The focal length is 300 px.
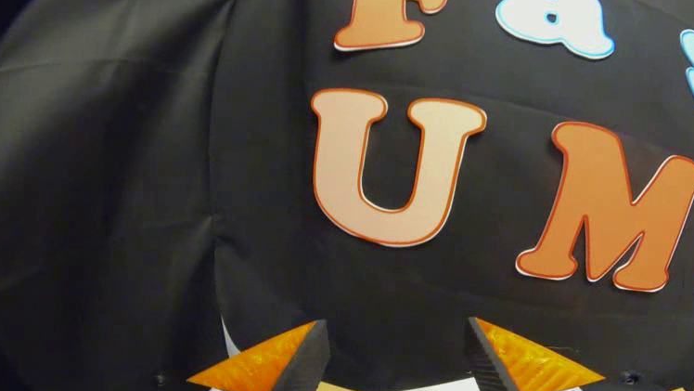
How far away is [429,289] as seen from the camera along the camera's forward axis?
51.3cm

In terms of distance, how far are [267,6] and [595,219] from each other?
911mm

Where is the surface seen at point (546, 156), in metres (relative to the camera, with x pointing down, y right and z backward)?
(-0.075, 0.321, -0.399)

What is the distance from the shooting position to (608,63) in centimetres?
31.8

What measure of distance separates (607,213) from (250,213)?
29.61 inches

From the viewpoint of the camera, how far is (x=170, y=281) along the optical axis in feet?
1.979

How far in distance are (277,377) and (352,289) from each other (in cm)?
52.7

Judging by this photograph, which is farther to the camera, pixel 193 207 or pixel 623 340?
pixel 193 207

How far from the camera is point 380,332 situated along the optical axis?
568mm

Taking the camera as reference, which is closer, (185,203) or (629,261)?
(629,261)

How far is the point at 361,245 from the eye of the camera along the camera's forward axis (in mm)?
580

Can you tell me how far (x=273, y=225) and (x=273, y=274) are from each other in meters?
0.153

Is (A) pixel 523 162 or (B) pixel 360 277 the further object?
(B) pixel 360 277

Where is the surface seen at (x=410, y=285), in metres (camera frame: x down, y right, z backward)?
(0.195, 0.117, -0.530)

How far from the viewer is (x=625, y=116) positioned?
0.317m

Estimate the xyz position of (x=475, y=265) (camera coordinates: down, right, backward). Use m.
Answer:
(0.140, 0.222, -0.471)

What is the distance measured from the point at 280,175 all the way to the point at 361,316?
0.400 m

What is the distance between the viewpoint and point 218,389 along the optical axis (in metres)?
0.075

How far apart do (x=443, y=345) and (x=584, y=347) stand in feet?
0.988

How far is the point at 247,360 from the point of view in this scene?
10.2 centimetres

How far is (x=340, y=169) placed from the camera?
0.586 metres
